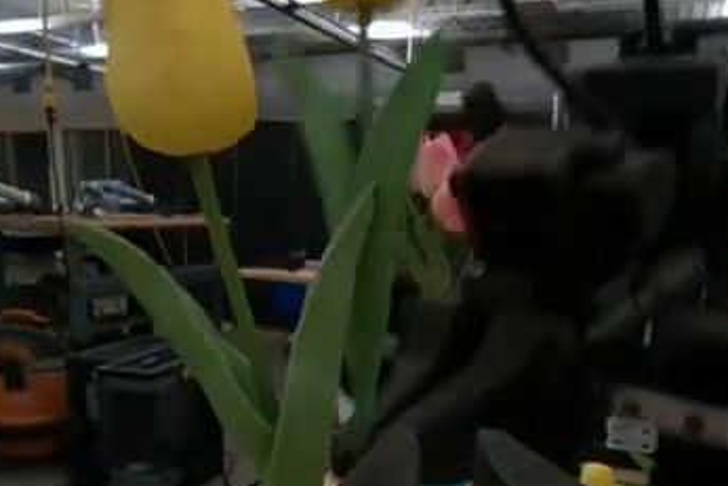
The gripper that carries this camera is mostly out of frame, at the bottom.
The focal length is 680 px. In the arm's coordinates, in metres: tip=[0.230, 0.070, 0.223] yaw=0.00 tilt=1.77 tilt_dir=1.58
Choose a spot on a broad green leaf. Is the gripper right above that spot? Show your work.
Broad green leaf: at (386, 160)
Going straight down, the gripper lands: below the image
Error right in the image ≈ -0.016 m
Error up in the image ≈ 0.093 m
Image right, in the arm's axes = (cos(yaw), sin(yaw)) = (cos(0.00), sin(0.00)) = (1.000, 0.000)
Image up, in the arm's axes = (-sin(yaw), cos(yaw)) = (0.000, 1.000)
Move = error right × image right + error up × image up = -0.016 × (1.000, 0.000) + 0.093 × (0.000, 1.000) = (-0.016, 0.093) m
New position = tip + move = (0.230, 0.070) + (-0.016, 0.093) = (0.214, 0.163) m
Distance to move = √((-0.016)² + 0.093²) = 0.094 m
Lined up (within 0.02 m)? 0.094 ≥ 0.02, so no
